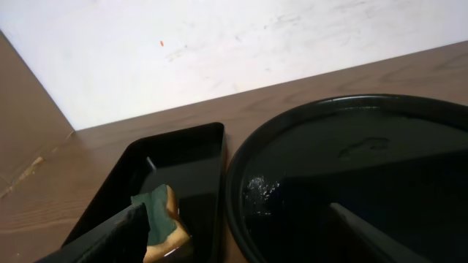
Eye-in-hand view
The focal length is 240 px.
1. Do I correct left or right to get aligned with the rectangular tray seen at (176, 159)? Reply in plain English.
Left, as far as I can tell.
2. the depth at the rectangular tray? Report lengths in centimetres. Reply in plain English.
About 44.0 cm.
